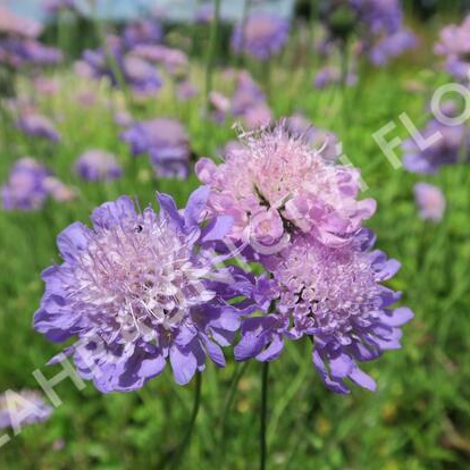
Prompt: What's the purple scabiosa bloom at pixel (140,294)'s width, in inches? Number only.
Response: 1.8

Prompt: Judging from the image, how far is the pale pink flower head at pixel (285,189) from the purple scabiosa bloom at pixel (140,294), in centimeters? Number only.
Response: 3.7

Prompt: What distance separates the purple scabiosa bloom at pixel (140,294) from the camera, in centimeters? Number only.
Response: 12.2

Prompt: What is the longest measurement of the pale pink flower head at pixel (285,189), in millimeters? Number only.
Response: 38

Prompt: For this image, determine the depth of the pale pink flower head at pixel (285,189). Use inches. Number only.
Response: 4.9

